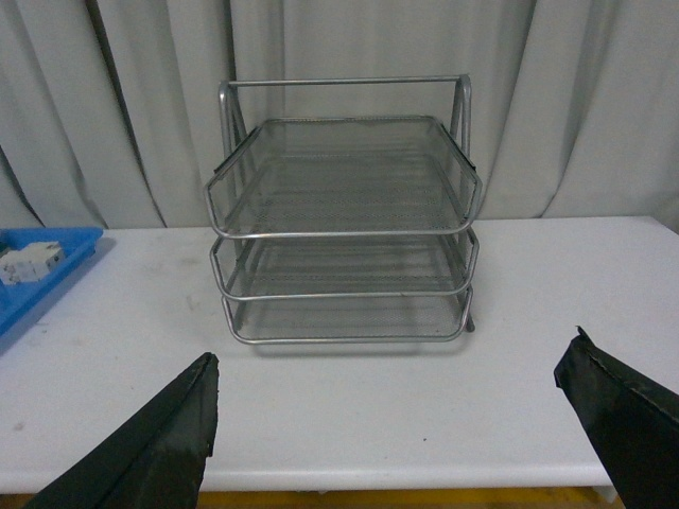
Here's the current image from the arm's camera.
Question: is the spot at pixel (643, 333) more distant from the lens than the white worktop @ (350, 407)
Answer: yes

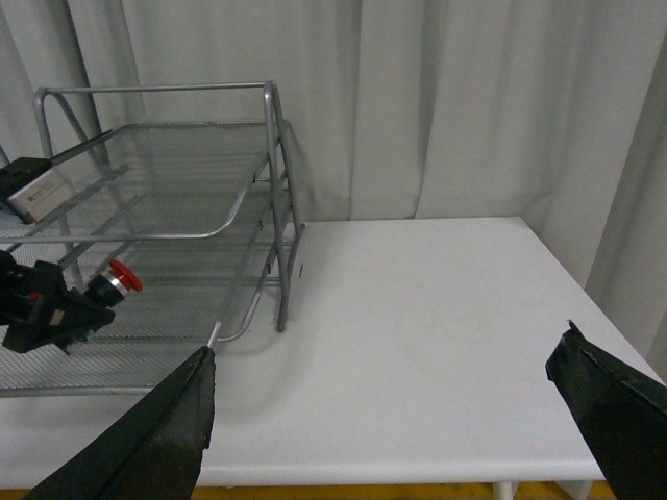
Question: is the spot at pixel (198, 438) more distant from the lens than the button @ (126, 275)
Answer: no

